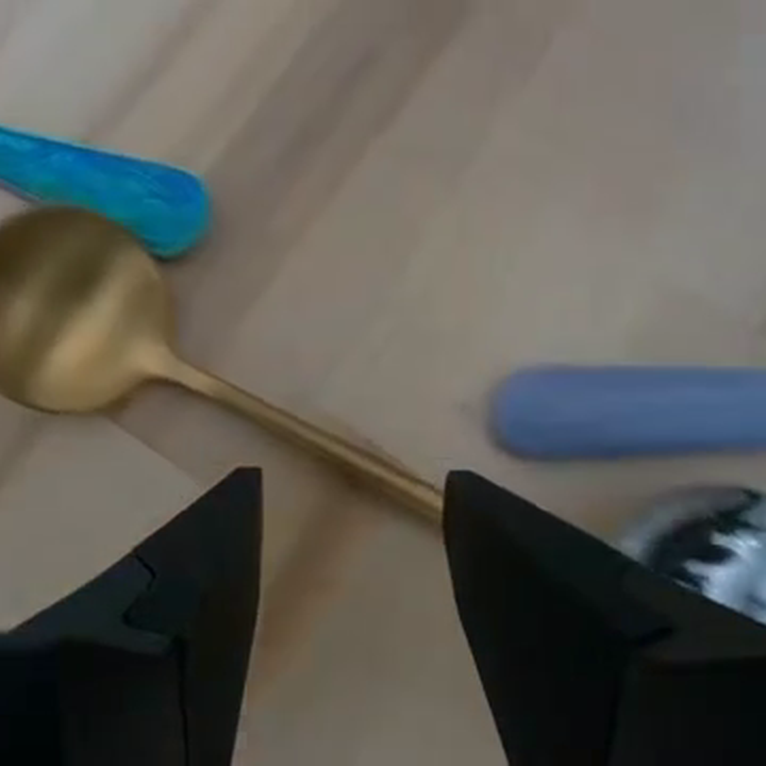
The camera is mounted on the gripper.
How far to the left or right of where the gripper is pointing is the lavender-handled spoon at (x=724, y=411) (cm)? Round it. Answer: 7cm to the right
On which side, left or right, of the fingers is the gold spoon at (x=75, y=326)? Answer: Left
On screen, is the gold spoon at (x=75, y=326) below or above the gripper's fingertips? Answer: Above
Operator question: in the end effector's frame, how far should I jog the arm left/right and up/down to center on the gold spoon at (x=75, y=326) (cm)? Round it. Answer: 5cm to the left / 2cm up
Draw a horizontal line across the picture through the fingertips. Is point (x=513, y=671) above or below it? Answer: Below
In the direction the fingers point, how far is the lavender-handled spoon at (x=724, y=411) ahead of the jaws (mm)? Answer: ~26mm
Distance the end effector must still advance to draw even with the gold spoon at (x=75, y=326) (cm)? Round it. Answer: ~3cm
